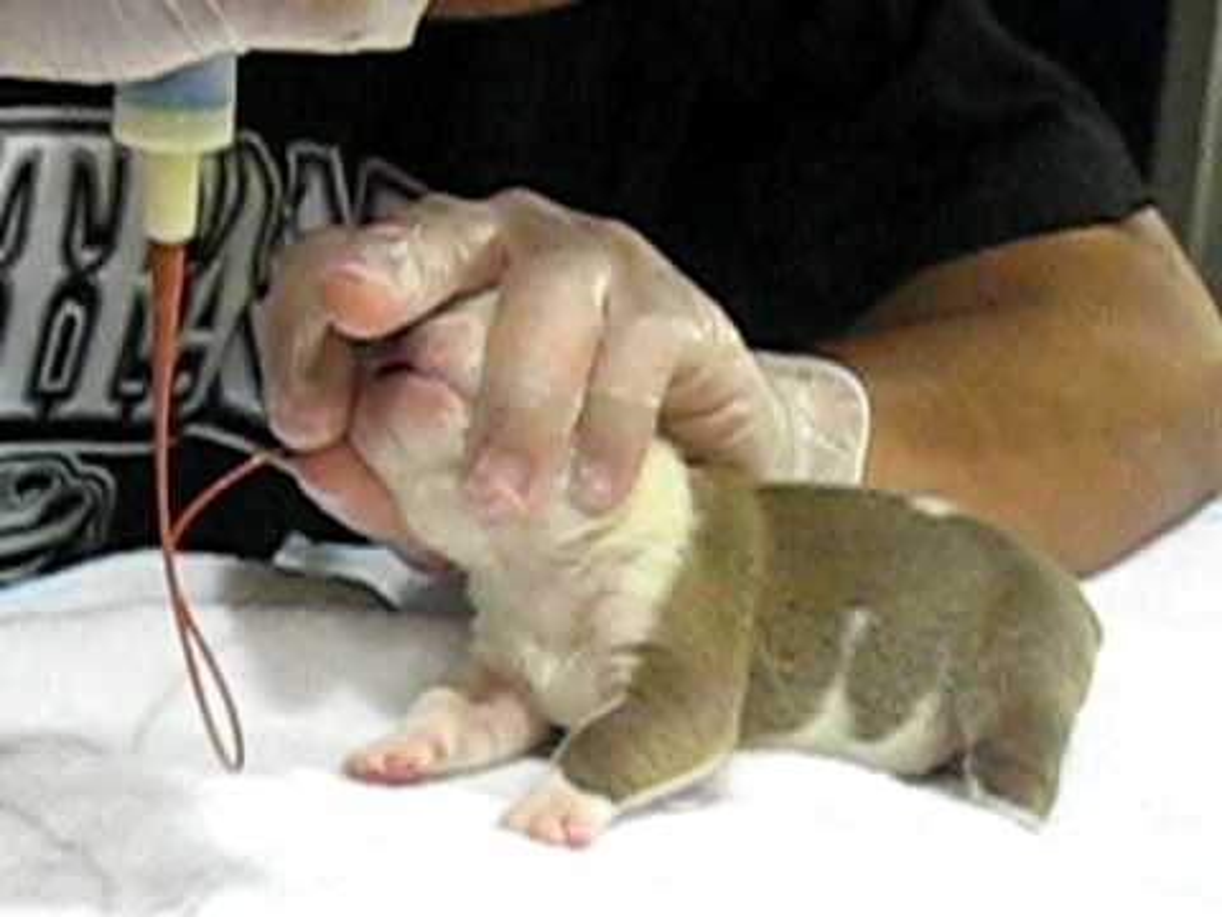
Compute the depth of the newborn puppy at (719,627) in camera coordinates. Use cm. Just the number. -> 90.6
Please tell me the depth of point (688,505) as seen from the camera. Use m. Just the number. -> 0.925
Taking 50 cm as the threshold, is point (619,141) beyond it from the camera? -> yes
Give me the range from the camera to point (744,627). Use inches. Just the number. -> 35.8
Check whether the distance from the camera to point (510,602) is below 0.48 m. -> no
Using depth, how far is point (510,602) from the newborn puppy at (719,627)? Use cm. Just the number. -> 4.8
